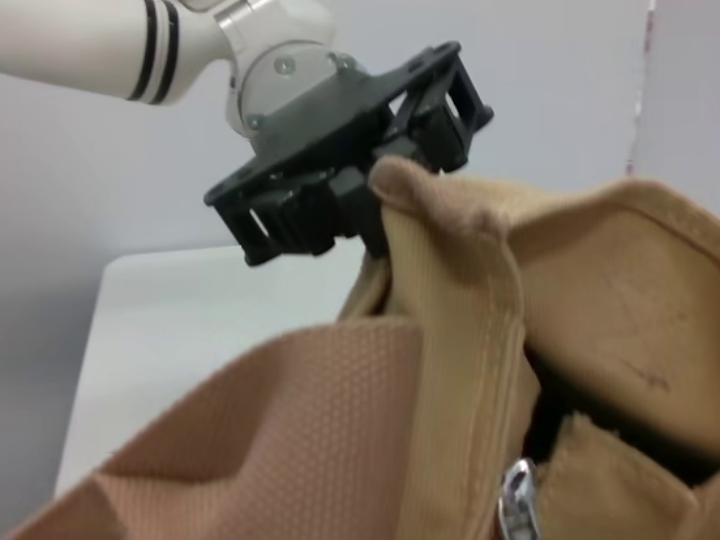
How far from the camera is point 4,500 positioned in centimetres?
94.3

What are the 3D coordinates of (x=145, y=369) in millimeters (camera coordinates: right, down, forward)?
(-174, 81, 649)

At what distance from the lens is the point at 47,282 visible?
834 mm

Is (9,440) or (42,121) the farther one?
(9,440)

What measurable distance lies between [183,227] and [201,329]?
17.3 cm

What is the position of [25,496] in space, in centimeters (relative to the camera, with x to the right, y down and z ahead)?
(-39.3, 26.6, 94.7)

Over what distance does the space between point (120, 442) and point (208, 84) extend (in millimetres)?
371

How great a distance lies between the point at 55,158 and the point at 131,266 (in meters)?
0.127

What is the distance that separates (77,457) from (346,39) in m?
0.470

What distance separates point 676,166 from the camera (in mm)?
854

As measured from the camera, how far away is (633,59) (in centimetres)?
86.4

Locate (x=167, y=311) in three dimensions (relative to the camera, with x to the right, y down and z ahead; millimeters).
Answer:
(-177, 38, 734)

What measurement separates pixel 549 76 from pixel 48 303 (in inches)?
23.07

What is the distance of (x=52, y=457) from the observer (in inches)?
36.57

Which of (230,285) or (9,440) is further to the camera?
(9,440)

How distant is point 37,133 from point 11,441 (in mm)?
364

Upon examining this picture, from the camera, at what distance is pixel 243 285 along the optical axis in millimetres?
777

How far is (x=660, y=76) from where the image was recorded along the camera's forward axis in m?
0.853

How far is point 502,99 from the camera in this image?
0.855 m

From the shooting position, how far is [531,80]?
0.852m
